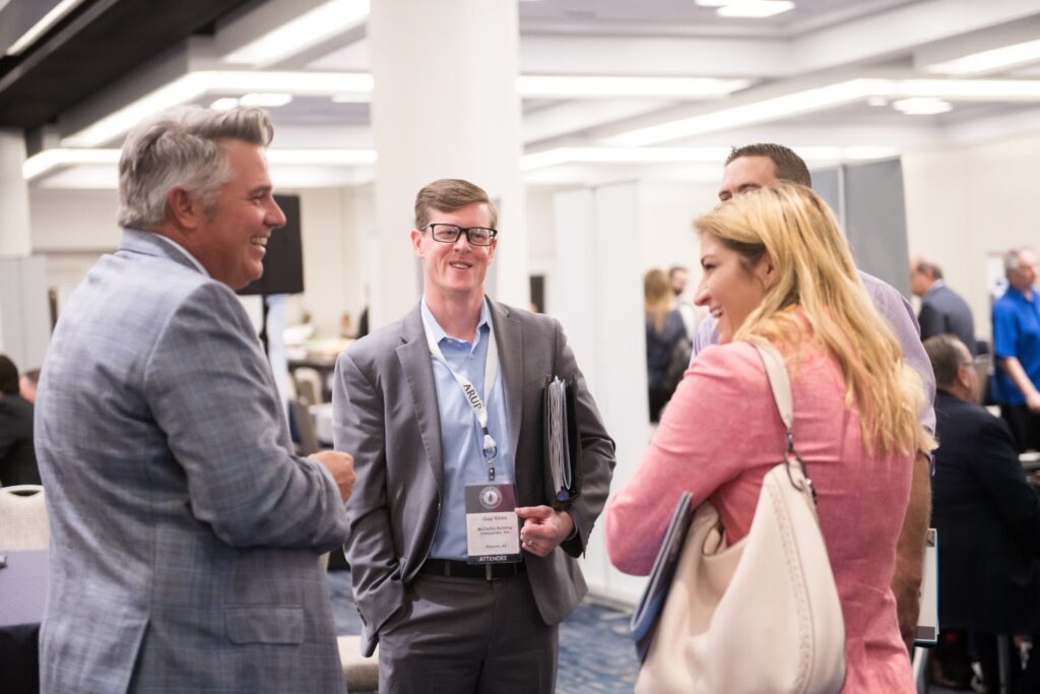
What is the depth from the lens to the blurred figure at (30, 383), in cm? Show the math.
Opposite edges: (36, 368), (30, 402)
Real size parallel to the image plane ~ 20.8 cm
Apparent size = sqrt((36 - 30)**2 + (402 - 368)**2) = 35 px
Focal length ~ 1220 px
Distance from the camera = focal length * real size / apparent size = 1220 * 20.8 / 35 = 725.0 cm
